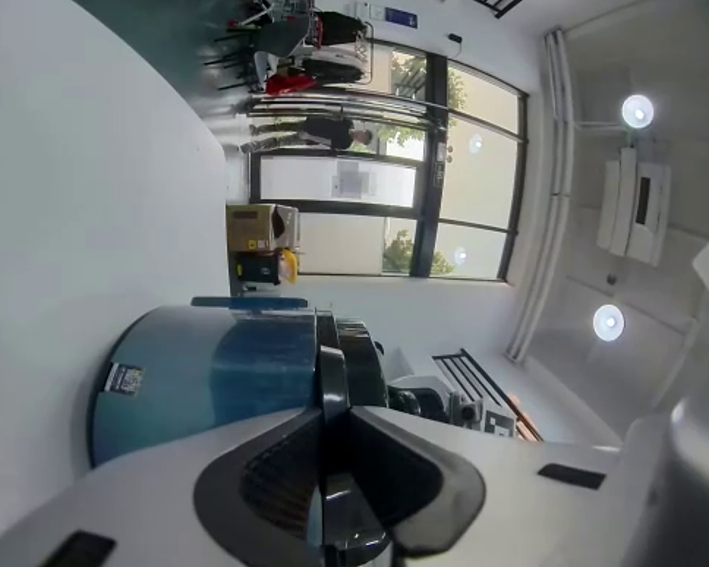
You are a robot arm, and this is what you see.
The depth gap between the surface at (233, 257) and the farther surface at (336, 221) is 77 centimetres.
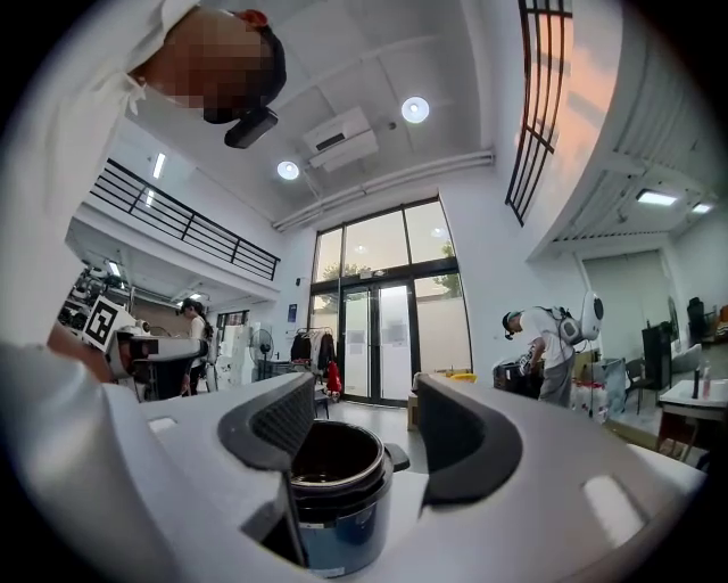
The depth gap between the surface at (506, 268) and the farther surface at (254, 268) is 214 centimetres.
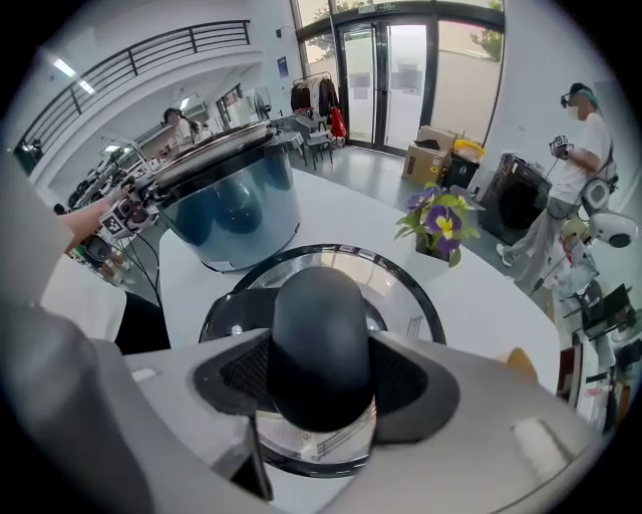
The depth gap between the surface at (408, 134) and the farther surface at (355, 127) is 58 centimetres.
